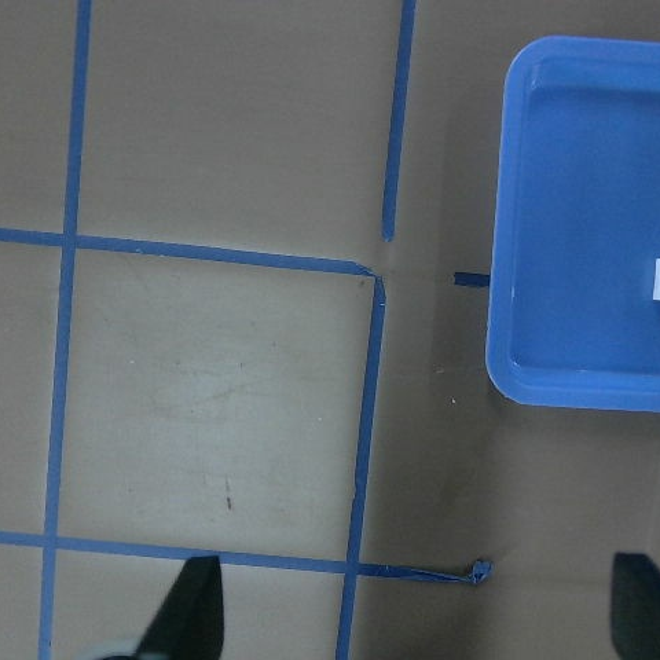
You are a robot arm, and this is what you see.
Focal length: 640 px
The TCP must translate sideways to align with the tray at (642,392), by 190 mm right.
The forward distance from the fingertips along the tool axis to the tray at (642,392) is 320 mm.
